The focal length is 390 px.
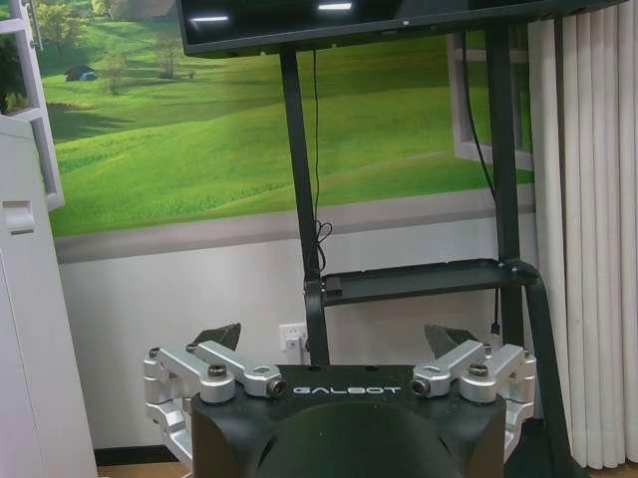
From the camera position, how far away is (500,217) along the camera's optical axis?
1008mm

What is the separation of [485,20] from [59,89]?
1161 mm

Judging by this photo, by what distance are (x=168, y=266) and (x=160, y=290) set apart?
3.20 inches

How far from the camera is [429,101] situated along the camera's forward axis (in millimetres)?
1085

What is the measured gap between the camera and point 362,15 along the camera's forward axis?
2.717 ft

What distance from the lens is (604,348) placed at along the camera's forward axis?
99.2 centimetres

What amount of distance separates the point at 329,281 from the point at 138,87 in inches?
30.95

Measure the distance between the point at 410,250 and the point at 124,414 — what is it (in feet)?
3.481

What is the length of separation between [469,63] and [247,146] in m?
0.657

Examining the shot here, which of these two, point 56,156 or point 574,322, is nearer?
point 574,322

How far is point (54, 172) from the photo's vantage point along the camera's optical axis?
116.4 cm

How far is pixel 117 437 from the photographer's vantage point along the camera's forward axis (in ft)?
4.206

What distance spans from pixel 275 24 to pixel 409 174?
530 mm

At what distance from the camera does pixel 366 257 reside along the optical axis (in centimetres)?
115.6

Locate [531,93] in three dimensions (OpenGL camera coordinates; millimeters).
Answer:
(563, 386, -1004)

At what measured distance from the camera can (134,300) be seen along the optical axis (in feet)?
3.980

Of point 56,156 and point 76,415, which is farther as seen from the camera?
point 56,156

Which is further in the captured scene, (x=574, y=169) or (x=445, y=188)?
(x=445, y=188)

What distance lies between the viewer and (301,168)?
988mm

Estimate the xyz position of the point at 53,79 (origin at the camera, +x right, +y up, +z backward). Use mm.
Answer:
(-764, 478, -1135)

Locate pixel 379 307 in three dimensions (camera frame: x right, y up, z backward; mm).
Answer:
(193, -195, -1163)
